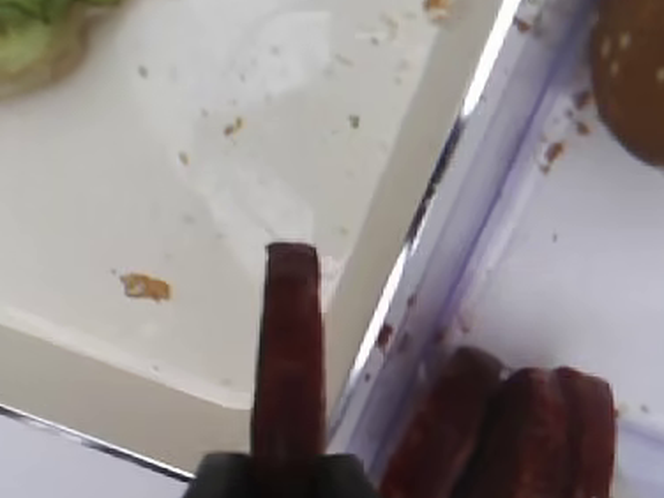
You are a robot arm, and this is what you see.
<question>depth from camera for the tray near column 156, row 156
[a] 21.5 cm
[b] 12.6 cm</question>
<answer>a</answer>
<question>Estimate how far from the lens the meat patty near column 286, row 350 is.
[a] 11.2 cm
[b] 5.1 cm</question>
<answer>a</answer>
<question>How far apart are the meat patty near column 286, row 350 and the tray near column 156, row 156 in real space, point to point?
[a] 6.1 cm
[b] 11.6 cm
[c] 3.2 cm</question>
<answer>b</answer>
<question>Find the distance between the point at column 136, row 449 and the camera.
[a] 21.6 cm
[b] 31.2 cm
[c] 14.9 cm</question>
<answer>a</answer>
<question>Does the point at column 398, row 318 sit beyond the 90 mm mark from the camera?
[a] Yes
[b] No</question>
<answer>a</answer>
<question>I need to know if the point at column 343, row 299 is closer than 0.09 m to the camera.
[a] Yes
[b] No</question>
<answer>b</answer>
